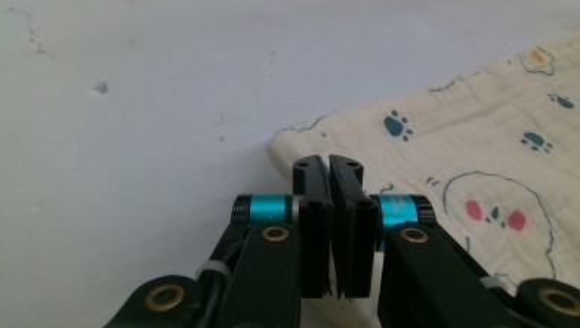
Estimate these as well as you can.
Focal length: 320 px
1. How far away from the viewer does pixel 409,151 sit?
6.2 inches.
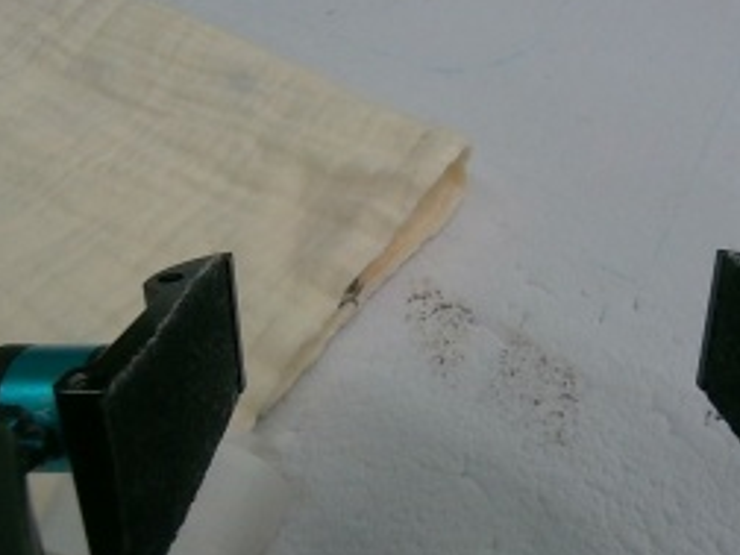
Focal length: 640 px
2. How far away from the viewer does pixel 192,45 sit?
8.9 inches.
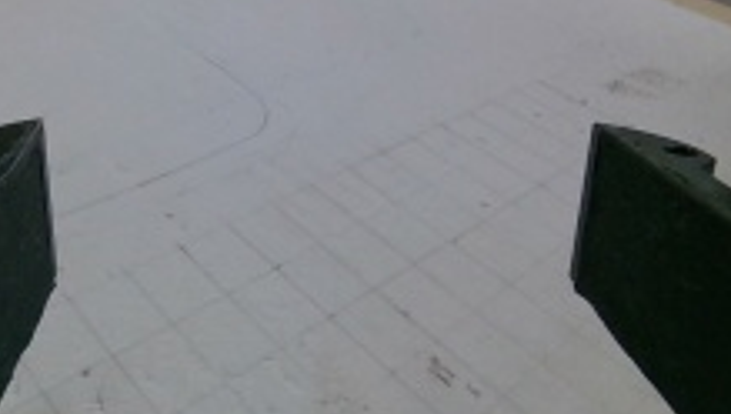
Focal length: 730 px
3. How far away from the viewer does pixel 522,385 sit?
8.5 inches.
